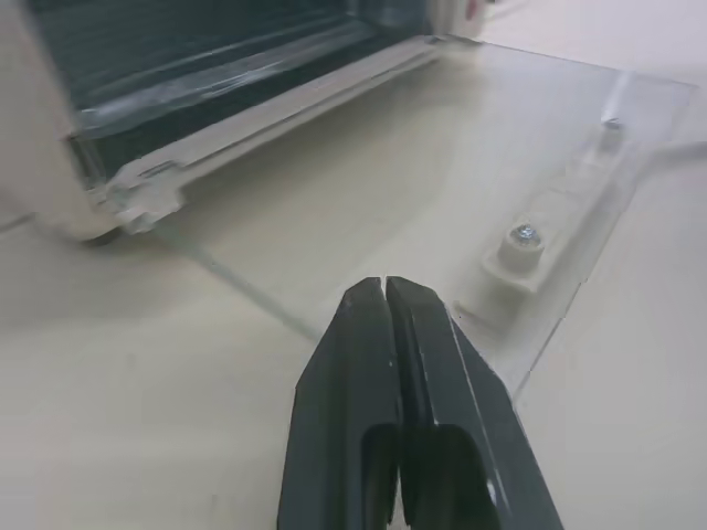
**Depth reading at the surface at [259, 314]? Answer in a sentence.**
I'd estimate 16.7 cm.

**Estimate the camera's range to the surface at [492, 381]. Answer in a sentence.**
I'd say 6.5 cm.

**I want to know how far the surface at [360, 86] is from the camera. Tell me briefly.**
Around 23.6 cm.

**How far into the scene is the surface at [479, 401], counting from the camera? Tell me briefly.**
6.2 cm.

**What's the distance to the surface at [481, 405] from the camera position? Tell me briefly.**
Somewhere near 6.1 cm.

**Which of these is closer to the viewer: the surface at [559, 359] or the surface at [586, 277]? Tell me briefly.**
The surface at [559, 359], by the look of it.

